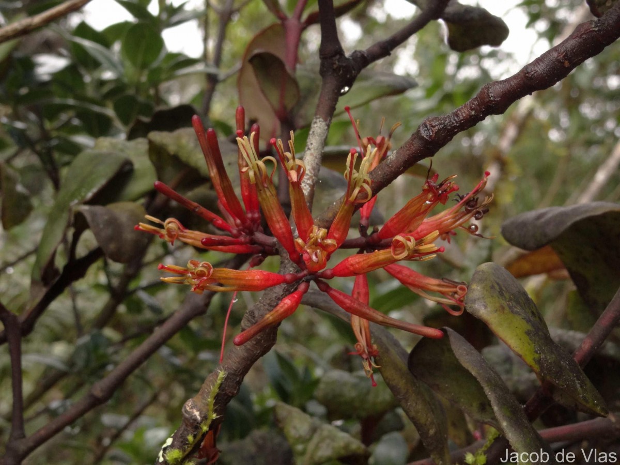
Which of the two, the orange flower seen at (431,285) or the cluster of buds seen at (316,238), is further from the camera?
The orange flower.
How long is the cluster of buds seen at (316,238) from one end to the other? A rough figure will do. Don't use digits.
Ninety-eight millimetres.
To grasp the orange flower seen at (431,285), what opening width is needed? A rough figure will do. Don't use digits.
Seven millimetres.
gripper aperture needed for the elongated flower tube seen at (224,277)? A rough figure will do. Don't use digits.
Six millimetres.
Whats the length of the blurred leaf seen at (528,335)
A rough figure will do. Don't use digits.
Forty-nine millimetres.
